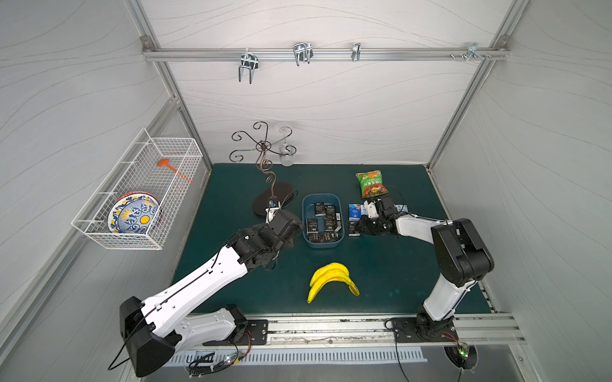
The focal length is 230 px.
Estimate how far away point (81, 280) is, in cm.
56.9
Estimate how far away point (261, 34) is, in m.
0.80
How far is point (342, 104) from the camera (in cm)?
100.2
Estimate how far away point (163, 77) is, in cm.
87.2
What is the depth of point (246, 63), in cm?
79.9
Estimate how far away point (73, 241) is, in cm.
52.8
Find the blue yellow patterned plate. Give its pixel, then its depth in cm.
(135, 212), 63.7 cm
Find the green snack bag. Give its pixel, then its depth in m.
(371, 183), 1.100 m
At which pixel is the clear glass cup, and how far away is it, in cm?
(287, 159), 101.4 cm
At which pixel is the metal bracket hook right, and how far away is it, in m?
(472, 51), 0.781 m
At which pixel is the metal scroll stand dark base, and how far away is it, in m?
(279, 195), 1.089 m
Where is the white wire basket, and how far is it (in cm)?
(138, 201), 62.9 cm
